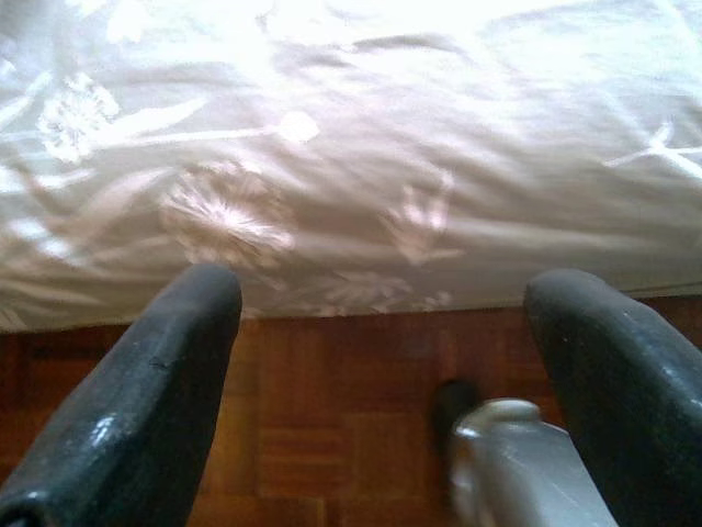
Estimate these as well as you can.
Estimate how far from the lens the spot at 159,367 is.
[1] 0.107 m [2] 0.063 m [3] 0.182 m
2
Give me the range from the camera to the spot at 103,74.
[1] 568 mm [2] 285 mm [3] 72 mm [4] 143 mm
2
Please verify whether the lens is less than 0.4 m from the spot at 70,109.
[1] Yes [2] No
1
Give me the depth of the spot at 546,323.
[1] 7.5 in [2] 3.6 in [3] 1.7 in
2
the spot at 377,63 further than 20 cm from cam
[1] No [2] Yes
2
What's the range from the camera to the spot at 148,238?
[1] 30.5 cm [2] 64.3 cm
1
